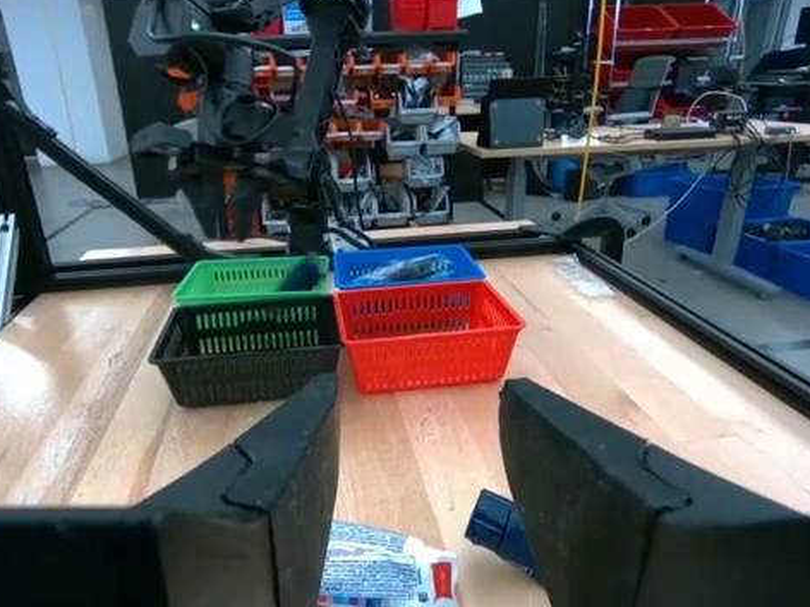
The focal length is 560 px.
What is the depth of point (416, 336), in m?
0.441
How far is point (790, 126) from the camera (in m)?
2.557
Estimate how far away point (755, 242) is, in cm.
275.4
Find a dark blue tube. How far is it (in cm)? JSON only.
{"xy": [495, 530], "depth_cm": 28.9}
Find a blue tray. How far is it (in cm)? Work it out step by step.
Position in the image: (354, 263)
Opposite edges: (335, 272), (472, 260)
Apparent span = √((472 − 335)² + (272 − 260)²) = 138 px
Real span ≈ 14.6 cm
Distance = focal length × real span ÷ apparent span = 560 × 14.6 ÷ 138 = 59.2 cm
